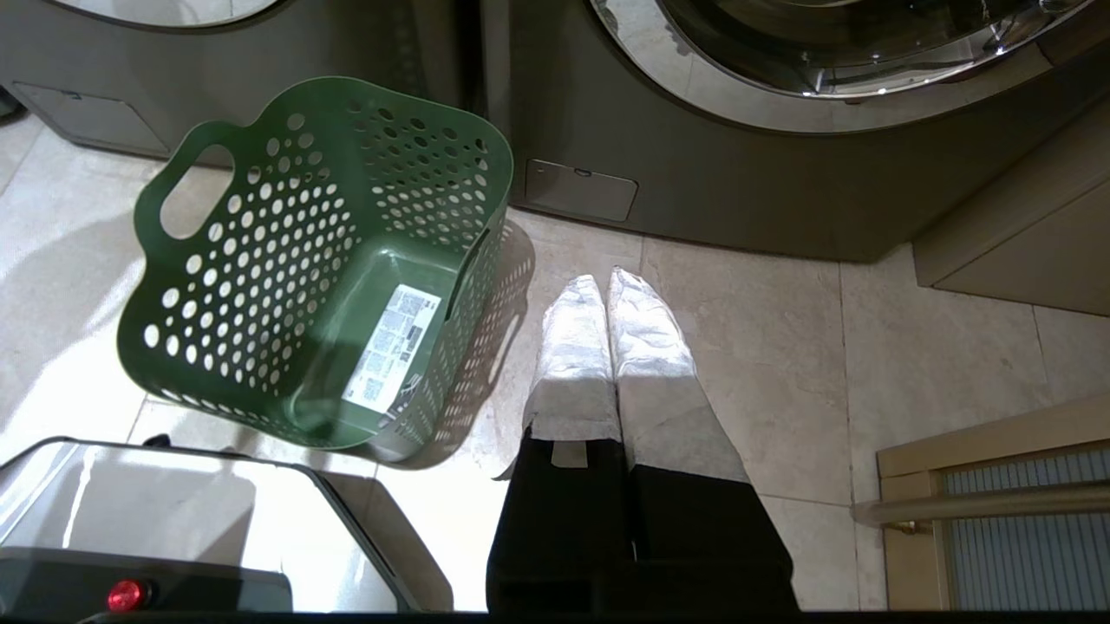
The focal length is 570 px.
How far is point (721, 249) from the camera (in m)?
0.944
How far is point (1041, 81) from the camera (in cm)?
55.6
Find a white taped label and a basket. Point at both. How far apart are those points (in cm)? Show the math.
White taped label: at (391, 349), depth: about 83.6 cm
Basket: at (302, 310), depth: about 77.4 cm
Gap in the image plane: about 12.0 cm
Depth gap = 83.6 - 77.4 = 6.2 cm
Distance = sqrt(gap in the image plane^2 + depth gap^2) = sqrt(12.0^2 + 6.2^2) = 13.5 cm
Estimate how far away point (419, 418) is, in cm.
61.1
